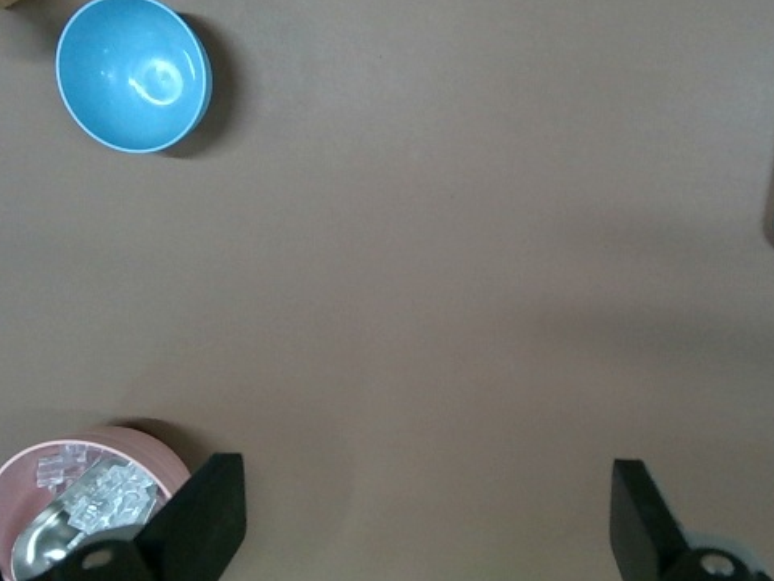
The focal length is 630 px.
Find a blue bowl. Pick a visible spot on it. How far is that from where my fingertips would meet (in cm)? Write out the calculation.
Where the fingertips would meet: pixel (429, 490), depth ≈ 16.4 cm
Blue bowl: pixel (132, 63), depth ≈ 58.0 cm
Ahead = object depth − fingertip depth = 58.0 − 16.4 = 41.6 cm
Right of the fingertips ≈ -30.4 cm
Down from the fingertips ≈ -24.2 cm
Straight-line distance = √(ahead² + right² + down²) = √(41.6² + (-30.4)² + (-24.2)²) = 56.9 cm
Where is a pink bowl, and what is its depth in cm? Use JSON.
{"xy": [15, 501], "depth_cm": 62.5}
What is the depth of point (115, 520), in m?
0.62
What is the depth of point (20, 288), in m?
0.64
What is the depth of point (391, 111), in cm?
59.5
